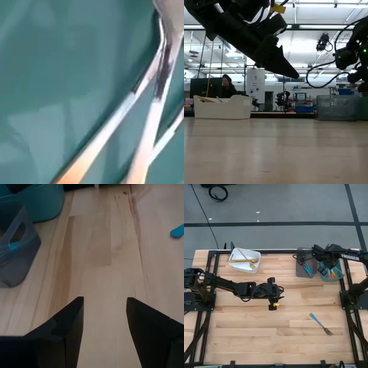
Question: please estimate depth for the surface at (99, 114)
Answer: about 16.2 cm

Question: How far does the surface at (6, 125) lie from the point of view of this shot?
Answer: about 15.3 cm

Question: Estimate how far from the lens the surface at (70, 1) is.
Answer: about 14.8 cm

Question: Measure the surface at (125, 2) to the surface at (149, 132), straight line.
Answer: about 5.5 cm

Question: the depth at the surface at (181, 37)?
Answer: about 15.2 cm

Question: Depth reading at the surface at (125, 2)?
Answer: about 15.4 cm

